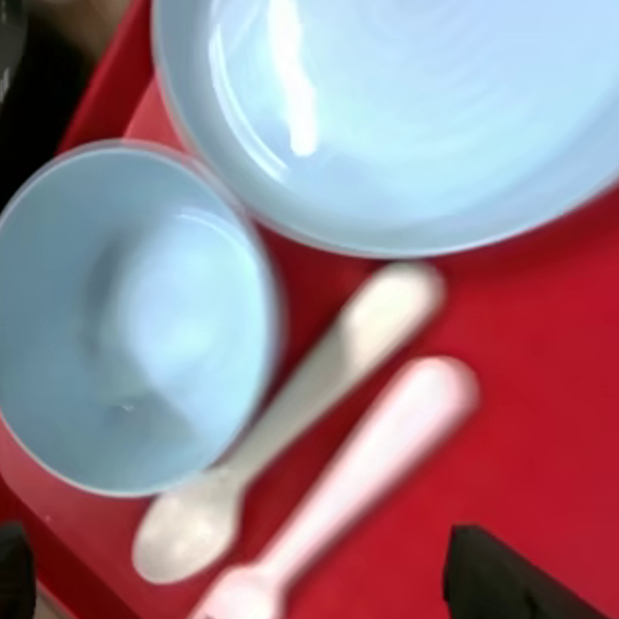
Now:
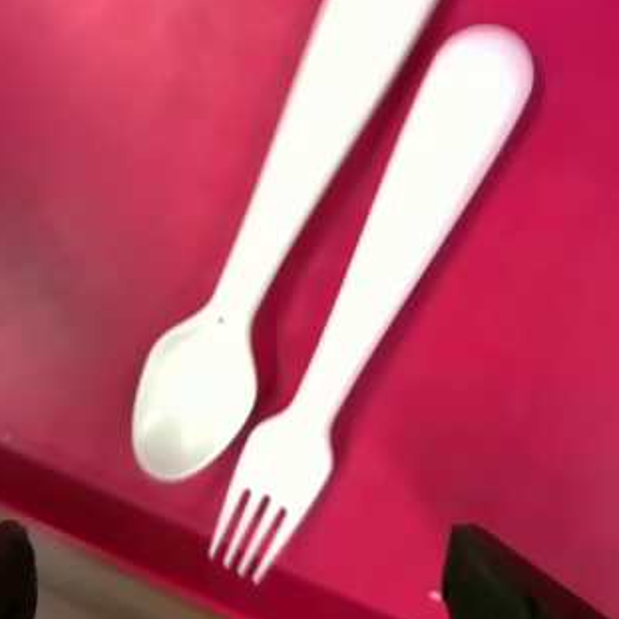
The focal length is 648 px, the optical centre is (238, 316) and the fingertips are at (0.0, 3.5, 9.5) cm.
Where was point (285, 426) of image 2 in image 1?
[251, 579]
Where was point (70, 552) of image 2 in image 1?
out of view
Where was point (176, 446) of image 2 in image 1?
[163, 558]
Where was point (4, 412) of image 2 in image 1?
[51, 497]
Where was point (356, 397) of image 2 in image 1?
[310, 576]
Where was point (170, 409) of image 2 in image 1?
[170, 532]
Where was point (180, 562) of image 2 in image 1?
out of view
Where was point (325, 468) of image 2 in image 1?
out of view
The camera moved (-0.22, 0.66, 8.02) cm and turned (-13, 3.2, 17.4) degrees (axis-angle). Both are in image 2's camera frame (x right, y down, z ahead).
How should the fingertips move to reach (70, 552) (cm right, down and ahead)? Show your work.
In image 1: out of view, so can't triangulate
Depth ≈ 23.0 cm
Right of the camera = (x - centre x) * depth / focal length = (70 - 238) * 23.0 / 648 = -6.0 cm
Down from the camera = (y - centre y) * depth / focal length = (552 - 316) * 23.0 / 648 = 8.4 cm
Offset = (right, down, depth) - fingertips = (-6.0, 8.4, 23.0) - (0.0, 3.5, 9.5) = (-6.0, 4.9, 13.5) cm
If I closed now, would that point be between the fingertips? no
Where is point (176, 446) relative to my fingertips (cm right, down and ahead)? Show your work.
In image 1: (163, 558)
Lens distortion: small, but the parallax is too slight for a reliable depth
Depth ≈ 19.2 cm
Right of the camera = (x - centre x) * depth / focal length = (176 - 238) * 19.2 / 648 = -1.8 cm
Down from the camera = (y - centre y) * depth / focal length = (446 - 316) * 19.2 / 648 = 3.9 cm
Offset = (right, down, depth) - fingertips = (-1.8, 3.9, 19.2) - (0.0, 3.5, 9.5) = (-1.8, 0.4, 9.7) cm
If I closed now, would that point be between the fingertips? no
